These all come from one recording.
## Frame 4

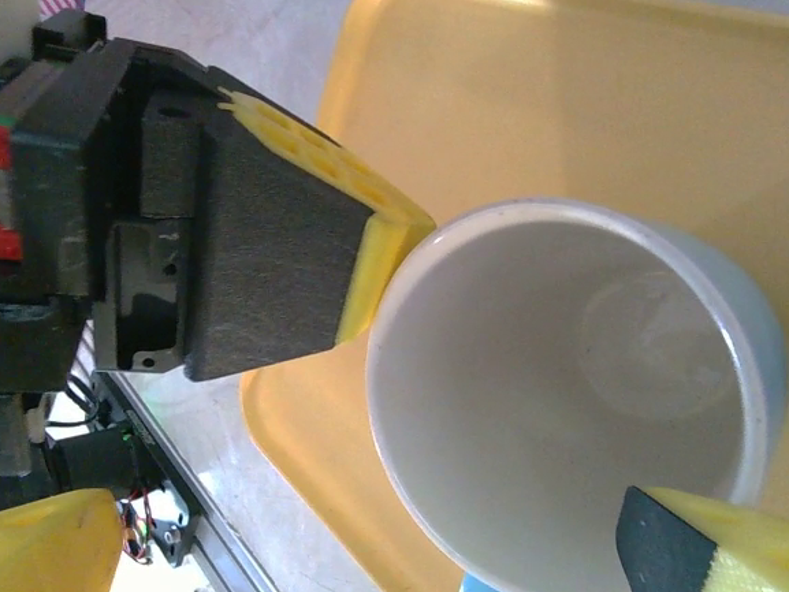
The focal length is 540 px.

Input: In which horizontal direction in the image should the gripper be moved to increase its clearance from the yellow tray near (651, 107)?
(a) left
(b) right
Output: (a)
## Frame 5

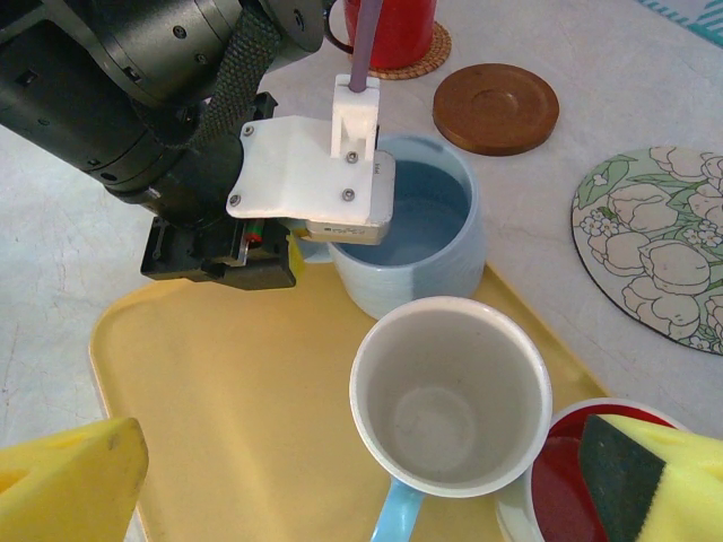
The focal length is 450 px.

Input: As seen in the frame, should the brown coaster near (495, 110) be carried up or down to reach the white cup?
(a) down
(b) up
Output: (a)
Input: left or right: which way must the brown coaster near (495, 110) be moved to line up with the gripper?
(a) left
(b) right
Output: (a)
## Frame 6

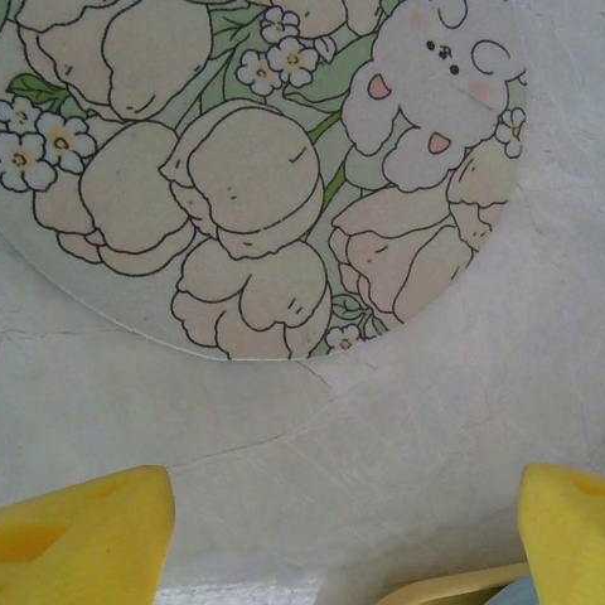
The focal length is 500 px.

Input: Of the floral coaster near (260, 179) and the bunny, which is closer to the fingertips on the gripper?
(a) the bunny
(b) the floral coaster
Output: (b)
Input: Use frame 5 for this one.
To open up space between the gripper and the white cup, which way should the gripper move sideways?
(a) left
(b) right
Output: (a)
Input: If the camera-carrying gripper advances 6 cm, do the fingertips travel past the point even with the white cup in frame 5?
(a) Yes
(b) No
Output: (b)
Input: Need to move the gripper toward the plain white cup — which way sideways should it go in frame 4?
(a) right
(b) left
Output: (a)
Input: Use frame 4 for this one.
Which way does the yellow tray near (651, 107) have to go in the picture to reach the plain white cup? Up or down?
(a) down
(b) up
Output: (a)
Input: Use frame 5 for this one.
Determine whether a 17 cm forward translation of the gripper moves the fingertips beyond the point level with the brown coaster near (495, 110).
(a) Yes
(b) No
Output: (b)
